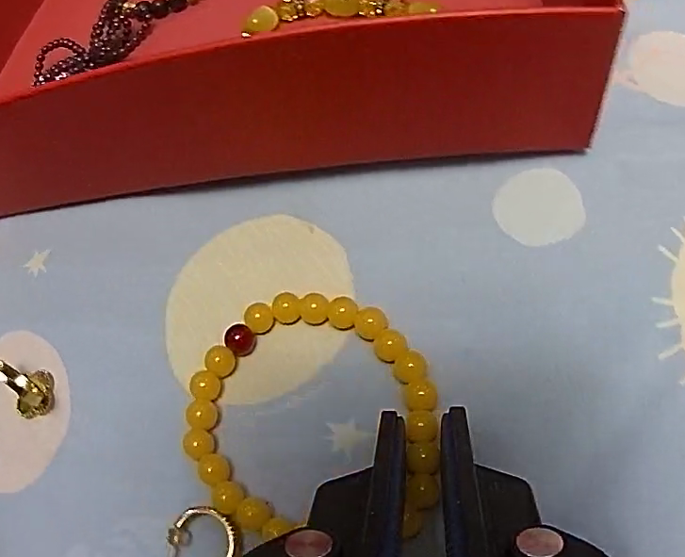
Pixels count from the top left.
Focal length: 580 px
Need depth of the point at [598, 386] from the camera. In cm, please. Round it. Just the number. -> 12
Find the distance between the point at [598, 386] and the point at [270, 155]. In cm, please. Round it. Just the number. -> 10
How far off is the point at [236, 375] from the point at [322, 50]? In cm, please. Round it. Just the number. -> 8
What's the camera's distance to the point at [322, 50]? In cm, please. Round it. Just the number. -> 12
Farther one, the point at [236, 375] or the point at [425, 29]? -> point at [236, 375]
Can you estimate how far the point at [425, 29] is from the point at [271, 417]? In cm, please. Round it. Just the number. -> 9
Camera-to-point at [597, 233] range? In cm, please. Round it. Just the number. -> 14
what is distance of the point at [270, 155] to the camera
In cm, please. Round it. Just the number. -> 15
